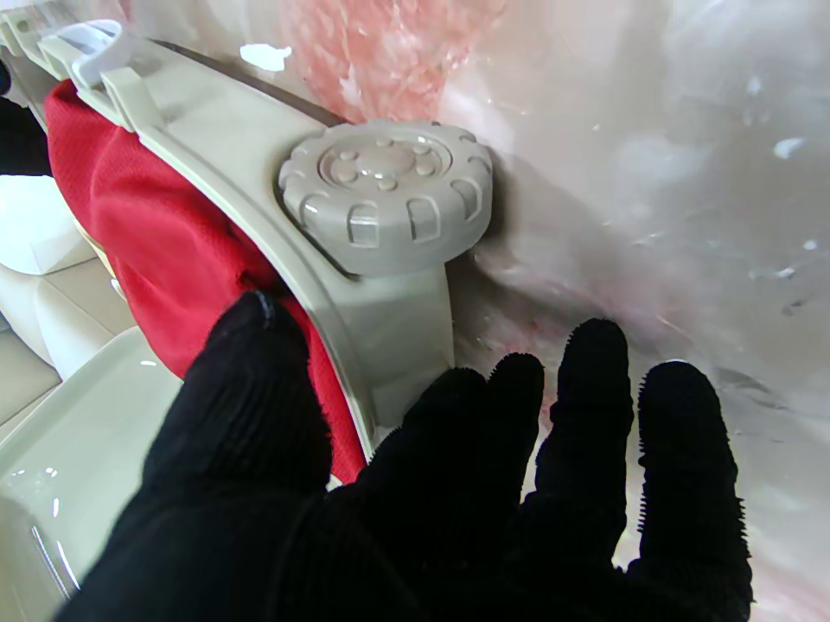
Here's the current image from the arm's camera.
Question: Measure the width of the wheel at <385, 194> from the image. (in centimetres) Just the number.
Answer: 5.2

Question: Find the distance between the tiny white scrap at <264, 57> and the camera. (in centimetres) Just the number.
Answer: 19.1

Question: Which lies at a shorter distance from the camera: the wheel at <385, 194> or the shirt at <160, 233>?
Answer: wheel

